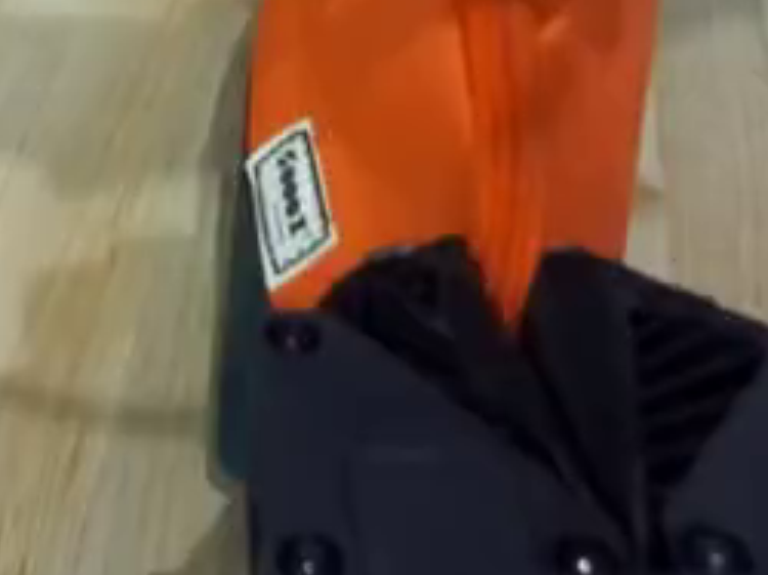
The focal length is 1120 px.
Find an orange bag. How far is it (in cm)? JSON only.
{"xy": [434, 81], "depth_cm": 22.5}
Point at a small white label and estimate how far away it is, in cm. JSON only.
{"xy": [296, 204], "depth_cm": 24.5}
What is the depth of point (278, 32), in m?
0.27
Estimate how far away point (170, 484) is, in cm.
24.8
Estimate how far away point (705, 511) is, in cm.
10.5
